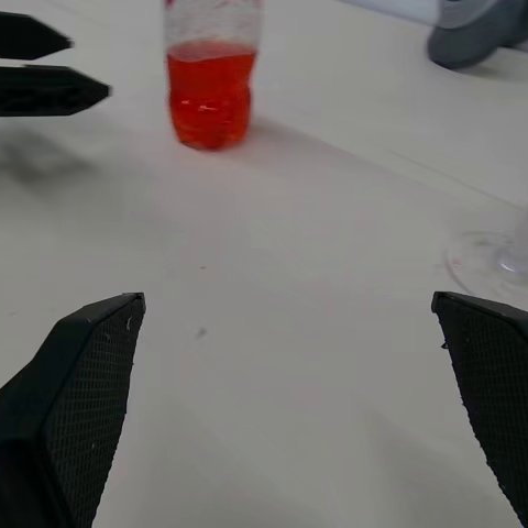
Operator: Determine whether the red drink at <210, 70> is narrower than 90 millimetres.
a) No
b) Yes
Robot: b
